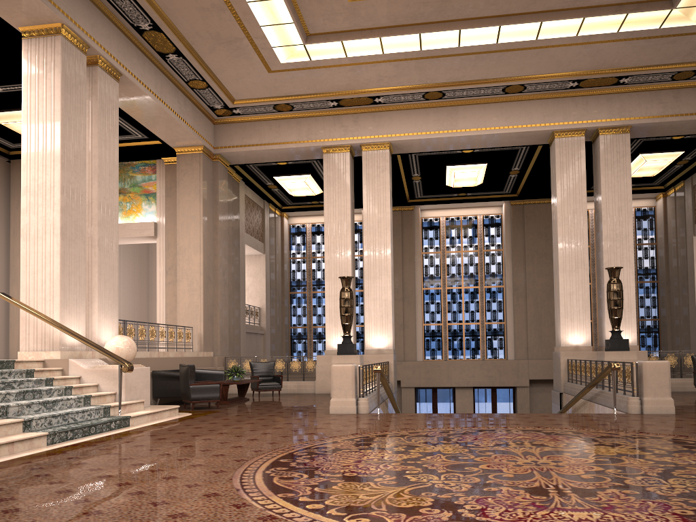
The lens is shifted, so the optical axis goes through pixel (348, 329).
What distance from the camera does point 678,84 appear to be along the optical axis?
14.1 m

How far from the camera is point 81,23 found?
32.8 ft

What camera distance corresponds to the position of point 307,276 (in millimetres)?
23028

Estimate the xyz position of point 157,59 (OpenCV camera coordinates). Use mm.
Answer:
(-4006, -5679, 12583)

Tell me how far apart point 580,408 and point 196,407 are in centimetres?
775

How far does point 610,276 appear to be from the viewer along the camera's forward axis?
13105mm

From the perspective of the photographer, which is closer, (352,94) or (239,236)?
(352,94)

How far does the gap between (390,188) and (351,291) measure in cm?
326

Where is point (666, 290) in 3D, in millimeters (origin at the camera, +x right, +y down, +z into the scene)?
(10847, -1334, 20398)

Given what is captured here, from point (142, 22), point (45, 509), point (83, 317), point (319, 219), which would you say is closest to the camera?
point (45, 509)

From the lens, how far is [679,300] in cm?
1967

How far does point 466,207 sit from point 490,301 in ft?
11.8

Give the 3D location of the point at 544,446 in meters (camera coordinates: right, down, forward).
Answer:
(2.03, 1.21, 6.18)

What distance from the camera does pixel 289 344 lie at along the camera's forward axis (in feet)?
75.4

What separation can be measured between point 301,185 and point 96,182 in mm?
8953

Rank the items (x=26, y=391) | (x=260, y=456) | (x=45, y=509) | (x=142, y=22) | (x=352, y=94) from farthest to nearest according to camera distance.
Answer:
(x=352, y=94) → (x=142, y=22) → (x=26, y=391) → (x=260, y=456) → (x=45, y=509)

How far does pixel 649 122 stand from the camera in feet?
46.5

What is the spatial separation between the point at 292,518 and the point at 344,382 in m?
6.27

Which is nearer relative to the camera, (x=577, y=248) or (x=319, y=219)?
(x=577, y=248)

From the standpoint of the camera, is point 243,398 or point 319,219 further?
point 319,219

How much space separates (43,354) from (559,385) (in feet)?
36.4

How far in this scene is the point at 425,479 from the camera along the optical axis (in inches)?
184

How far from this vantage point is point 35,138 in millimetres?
9652
